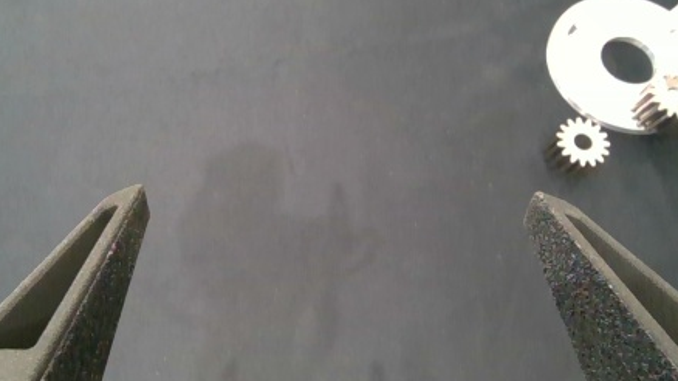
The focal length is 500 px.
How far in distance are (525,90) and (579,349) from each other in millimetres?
393

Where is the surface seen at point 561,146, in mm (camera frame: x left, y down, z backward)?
(-176, -34, -418)

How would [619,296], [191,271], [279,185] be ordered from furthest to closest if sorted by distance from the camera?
[279,185]
[191,271]
[619,296]

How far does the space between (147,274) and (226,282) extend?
2.41 inches

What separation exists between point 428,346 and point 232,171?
20.5 centimetres

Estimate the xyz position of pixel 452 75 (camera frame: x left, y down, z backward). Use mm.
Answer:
(-99, -102, -462)

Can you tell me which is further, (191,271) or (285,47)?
(285,47)

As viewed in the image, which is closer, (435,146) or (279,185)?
(279,185)

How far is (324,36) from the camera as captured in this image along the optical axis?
465 mm

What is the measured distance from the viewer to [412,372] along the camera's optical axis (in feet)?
1.200

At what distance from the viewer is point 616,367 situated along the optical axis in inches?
3.65

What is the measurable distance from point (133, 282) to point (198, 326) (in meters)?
0.060

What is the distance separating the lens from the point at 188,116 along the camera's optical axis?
0.422 meters

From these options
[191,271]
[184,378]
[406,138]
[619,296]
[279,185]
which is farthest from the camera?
[406,138]

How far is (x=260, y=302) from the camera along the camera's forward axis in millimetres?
373

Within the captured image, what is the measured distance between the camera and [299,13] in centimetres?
47.2

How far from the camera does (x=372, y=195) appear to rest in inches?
16.26

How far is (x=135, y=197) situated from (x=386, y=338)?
29.4 cm

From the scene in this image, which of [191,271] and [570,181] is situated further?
[570,181]

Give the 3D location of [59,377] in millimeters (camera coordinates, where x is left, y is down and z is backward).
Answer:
(43, 29, -72)

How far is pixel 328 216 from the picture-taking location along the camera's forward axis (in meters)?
0.403

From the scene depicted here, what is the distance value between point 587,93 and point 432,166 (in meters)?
0.156

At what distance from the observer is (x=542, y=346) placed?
15.05 inches
